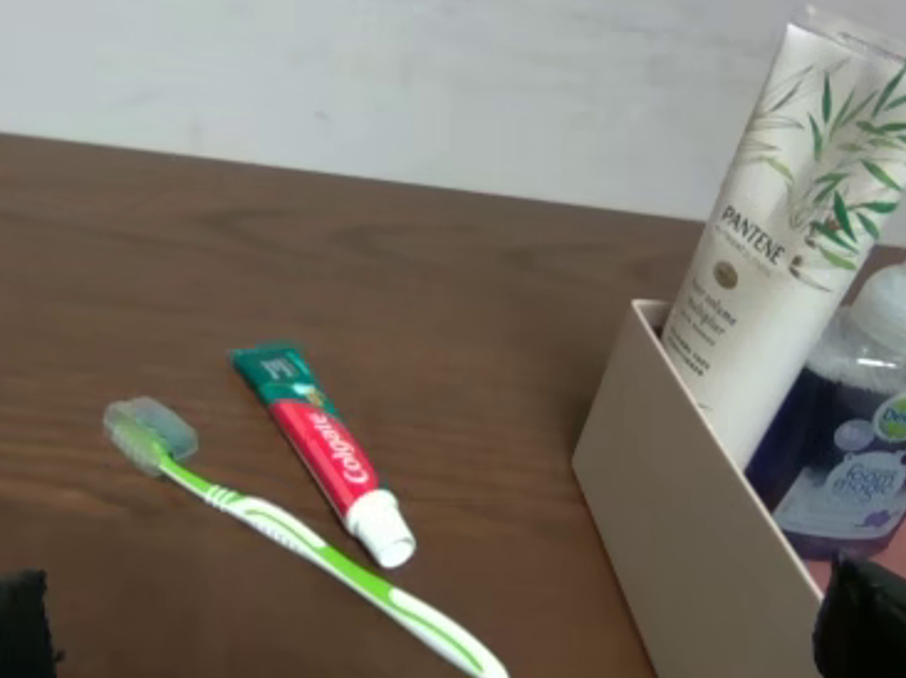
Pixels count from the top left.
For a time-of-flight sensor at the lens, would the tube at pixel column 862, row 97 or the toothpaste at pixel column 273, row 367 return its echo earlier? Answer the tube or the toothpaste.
the tube
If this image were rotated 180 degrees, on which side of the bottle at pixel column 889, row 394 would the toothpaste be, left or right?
right
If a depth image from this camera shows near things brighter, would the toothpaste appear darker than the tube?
yes
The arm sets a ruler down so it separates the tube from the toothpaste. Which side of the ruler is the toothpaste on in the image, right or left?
left
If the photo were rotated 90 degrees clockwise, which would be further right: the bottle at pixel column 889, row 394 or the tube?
the tube
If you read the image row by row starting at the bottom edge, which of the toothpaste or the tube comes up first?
the toothpaste
